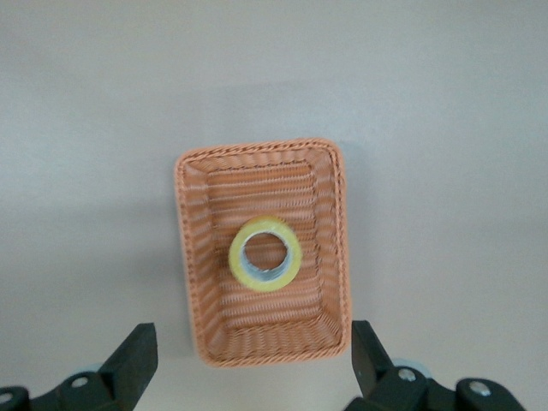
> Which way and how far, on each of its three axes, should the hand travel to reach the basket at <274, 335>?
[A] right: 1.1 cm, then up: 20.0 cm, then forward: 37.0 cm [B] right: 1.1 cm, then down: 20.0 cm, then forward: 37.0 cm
B
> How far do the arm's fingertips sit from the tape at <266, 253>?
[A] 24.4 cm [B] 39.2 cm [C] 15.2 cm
B
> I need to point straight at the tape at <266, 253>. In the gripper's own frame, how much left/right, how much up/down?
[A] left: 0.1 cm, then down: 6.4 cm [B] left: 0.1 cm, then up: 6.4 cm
A
